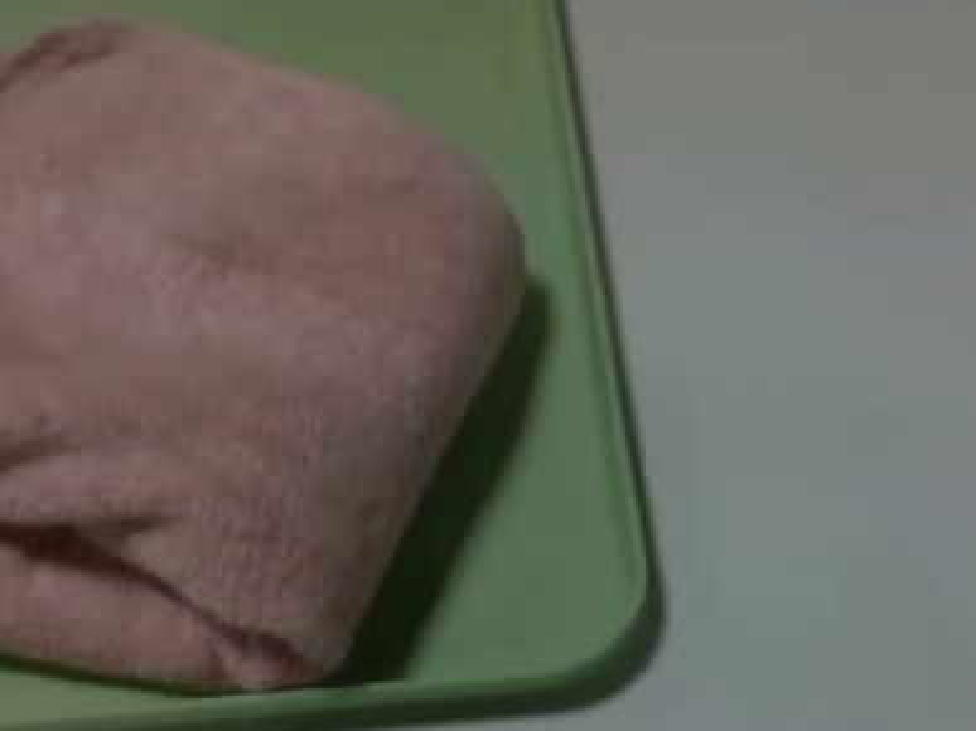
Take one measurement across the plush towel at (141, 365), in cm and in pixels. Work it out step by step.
True span ≈ 17.9 cm
Opposite edges: (53, 662), (235, 54)
Apparent span = √((235 − 53)² + (662 − 54)²) = 635 px
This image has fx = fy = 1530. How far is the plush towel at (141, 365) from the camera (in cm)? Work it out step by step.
Distance = focal length × true span ÷ apparent span = 1530 × 17.9 ÷ 635 = 43.1 cm
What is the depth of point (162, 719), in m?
0.40
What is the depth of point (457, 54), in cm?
53.4
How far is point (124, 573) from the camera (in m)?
0.39
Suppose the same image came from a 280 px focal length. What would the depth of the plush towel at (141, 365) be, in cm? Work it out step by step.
Distance = focal length × true span ÷ apparent span = 280 × 17.9 ÷ 635 = 7.9 cm
